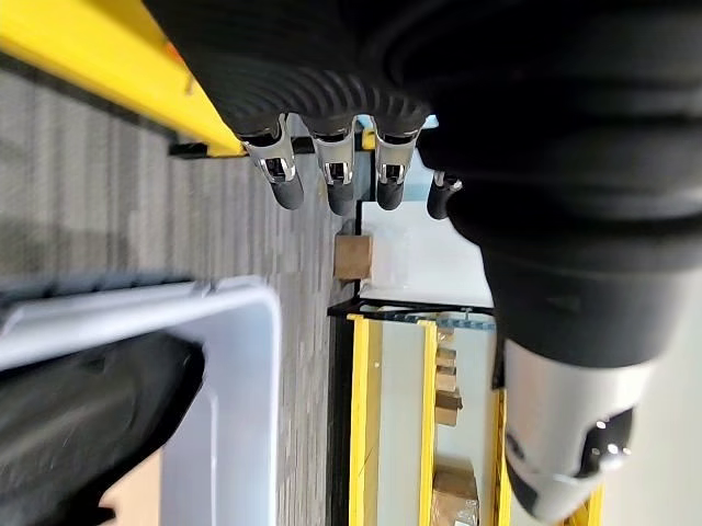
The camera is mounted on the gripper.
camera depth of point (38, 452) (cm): 24.2
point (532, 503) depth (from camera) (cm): 8.9
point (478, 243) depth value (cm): 6.7
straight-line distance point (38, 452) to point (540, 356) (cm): 33.2
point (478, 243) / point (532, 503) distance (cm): 7.2
